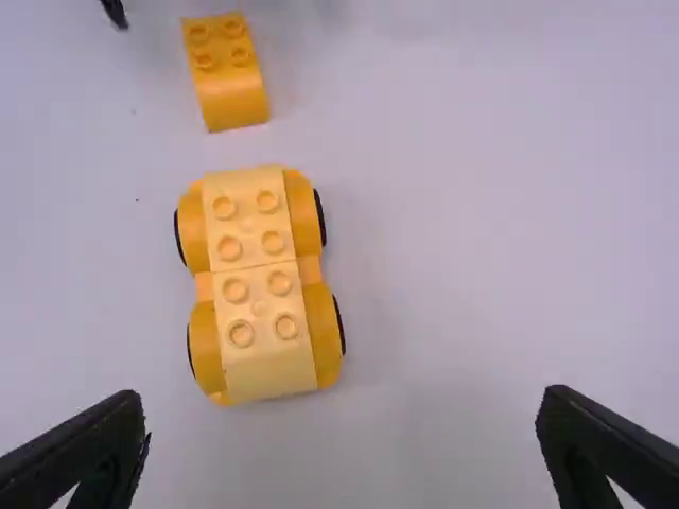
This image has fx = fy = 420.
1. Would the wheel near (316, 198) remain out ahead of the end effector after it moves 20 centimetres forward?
no
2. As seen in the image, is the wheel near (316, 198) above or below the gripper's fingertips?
above
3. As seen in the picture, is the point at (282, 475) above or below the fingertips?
below
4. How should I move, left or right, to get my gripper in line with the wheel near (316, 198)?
left
